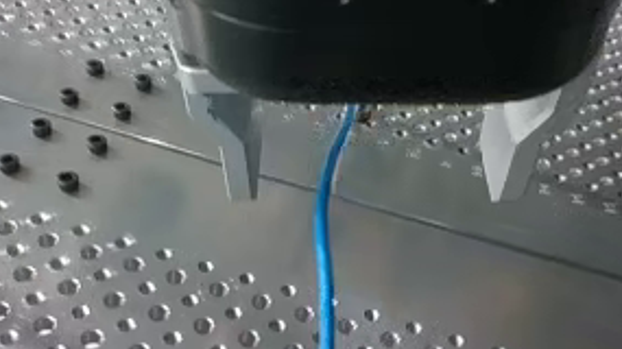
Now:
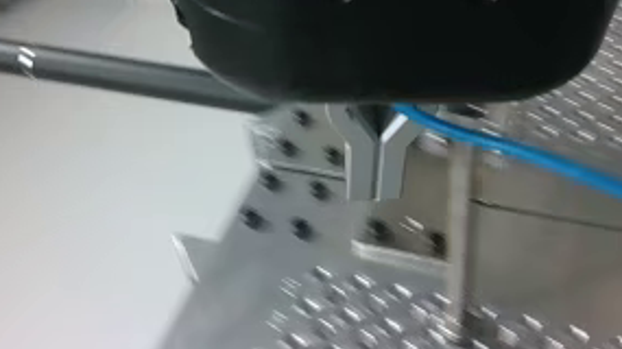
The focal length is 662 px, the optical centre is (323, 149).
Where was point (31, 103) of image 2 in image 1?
out of view
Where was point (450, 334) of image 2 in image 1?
out of view
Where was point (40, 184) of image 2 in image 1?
out of view
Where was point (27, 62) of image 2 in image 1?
out of view
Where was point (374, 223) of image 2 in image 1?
out of view
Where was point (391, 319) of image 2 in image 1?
out of view
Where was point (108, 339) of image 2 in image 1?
out of view
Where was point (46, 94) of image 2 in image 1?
out of view
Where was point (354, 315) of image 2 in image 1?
out of view
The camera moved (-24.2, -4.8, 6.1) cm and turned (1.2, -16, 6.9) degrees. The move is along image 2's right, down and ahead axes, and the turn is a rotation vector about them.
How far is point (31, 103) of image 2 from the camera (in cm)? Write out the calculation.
Match in image 1: out of view, so can't triangulate
Estimated depth ≈ 169.7 cm
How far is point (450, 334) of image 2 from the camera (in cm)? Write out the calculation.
Match in image 1: out of view, so can't triangulate
Estimated depth ≈ 30.4 cm
